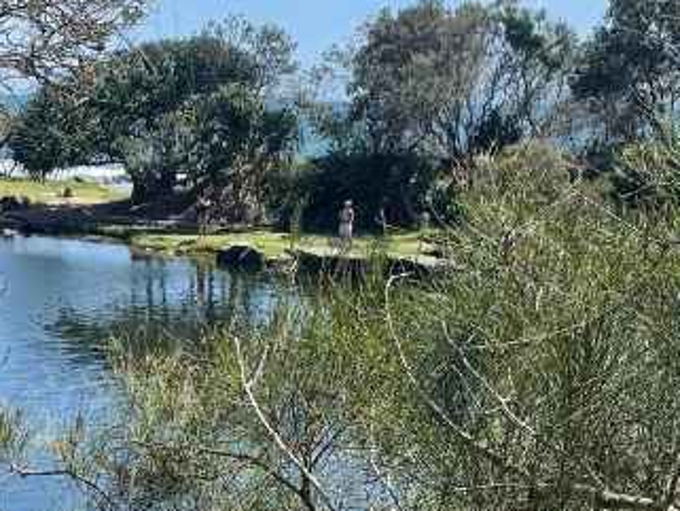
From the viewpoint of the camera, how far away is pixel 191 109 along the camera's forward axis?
5138 centimetres

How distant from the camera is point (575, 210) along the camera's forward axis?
18.2ft

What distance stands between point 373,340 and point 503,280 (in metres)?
0.51

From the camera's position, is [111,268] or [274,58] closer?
[111,268]

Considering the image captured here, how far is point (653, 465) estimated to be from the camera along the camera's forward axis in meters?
3.60

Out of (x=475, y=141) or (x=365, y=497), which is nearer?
(x=365, y=497)

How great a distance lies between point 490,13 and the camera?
52.8 m

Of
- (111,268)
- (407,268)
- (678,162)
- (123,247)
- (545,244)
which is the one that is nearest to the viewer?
(678,162)

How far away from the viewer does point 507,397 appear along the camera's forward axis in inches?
158

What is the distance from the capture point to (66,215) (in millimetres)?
51417

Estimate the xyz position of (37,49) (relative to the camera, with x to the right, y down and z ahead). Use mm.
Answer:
(-1025, -701, 5907)

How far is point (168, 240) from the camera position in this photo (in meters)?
43.7

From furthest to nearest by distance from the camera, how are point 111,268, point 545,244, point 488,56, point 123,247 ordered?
point 488,56, point 123,247, point 111,268, point 545,244

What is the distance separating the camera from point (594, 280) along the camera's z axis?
4.29 m

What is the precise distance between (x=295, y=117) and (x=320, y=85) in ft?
11.9

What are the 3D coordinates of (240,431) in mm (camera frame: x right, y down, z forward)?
(-275, 487, 4862)

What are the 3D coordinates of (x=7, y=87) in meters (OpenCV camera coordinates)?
(-1.15, -0.58, 6.00)

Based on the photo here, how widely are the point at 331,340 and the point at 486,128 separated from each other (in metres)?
46.7

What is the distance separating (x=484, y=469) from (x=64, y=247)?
1588 inches

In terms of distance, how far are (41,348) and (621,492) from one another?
18.8 m

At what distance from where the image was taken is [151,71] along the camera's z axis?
21.8ft

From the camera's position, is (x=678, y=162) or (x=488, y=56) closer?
(x=678, y=162)

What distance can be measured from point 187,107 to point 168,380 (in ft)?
153
